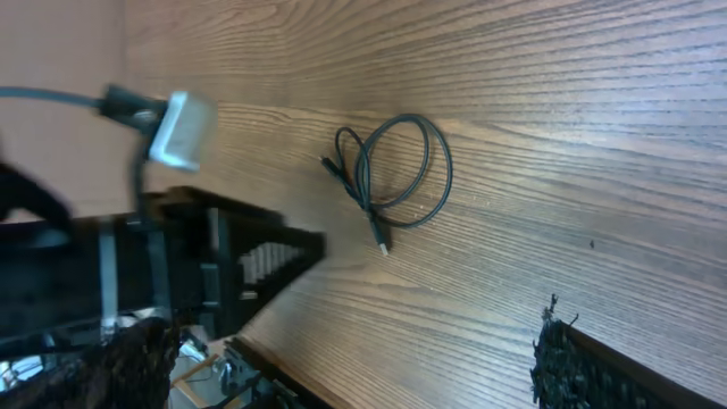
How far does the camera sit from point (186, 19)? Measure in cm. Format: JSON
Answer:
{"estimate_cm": 57.7}
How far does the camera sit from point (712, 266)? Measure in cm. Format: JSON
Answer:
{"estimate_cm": 23.1}
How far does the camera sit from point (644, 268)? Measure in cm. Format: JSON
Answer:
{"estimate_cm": 25.3}
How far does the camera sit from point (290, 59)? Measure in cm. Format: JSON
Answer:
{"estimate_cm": 44.4}
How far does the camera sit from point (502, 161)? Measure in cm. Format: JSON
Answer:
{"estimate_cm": 30.4}
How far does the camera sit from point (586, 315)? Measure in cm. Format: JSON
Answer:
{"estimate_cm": 27.8}
